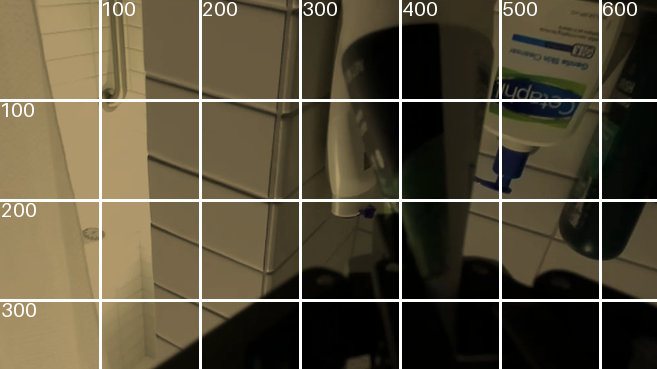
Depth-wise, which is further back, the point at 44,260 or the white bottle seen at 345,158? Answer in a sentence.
Comparing the white bottle seen at 345,158 and the point at 44,260, the more distant object is the point at 44,260.
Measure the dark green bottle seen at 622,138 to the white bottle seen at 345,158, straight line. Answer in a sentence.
The white bottle seen at 345,158 lies at a distance from the dark green bottle seen at 622,138 of about 9.7 in.
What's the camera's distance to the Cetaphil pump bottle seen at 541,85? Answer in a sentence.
The distance between the lens and the Cetaphil pump bottle seen at 541,85 is 18.0 in.
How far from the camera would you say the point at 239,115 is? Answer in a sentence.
Looking through the camera, the point at 239,115 is about 15.1 in away.
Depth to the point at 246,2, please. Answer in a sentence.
The photo places the point at 246,2 at a depth of 13.5 in.
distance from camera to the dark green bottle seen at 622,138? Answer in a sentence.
The depth of the dark green bottle seen at 622,138 is 17.2 in.
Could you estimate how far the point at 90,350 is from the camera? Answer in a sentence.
The photo places the point at 90,350 at a depth of 26.6 in.
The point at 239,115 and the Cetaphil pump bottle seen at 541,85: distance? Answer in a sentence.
In the real scene, the point at 239,115 and the Cetaphil pump bottle seen at 541,85 are separated by 11.0 in, point to point.
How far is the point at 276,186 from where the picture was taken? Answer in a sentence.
The point at 276,186 has a depth from the camera of 15.5 in.
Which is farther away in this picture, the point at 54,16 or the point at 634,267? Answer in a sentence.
Between the point at 54,16 and the point at 634,267, the greater distance from the camera belongs to the point at 54,16.
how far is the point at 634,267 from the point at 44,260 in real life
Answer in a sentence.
The Euclidean distance from the point at 44,260 to the point at 634,267 measures 27.9 in.
